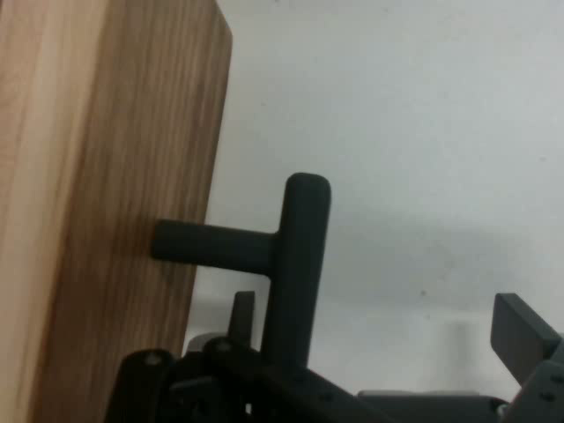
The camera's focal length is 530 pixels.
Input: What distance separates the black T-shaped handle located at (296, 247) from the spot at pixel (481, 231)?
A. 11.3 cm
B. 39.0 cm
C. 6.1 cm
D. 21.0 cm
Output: A
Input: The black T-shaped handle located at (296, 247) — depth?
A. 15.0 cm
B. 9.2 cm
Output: A
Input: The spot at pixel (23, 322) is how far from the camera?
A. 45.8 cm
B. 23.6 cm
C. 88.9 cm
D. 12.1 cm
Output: D
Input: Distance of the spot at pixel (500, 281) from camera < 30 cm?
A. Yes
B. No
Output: A
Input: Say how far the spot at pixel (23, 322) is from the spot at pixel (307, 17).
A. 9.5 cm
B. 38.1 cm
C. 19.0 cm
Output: C
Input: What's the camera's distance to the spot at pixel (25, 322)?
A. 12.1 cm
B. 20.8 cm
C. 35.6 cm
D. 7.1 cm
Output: A
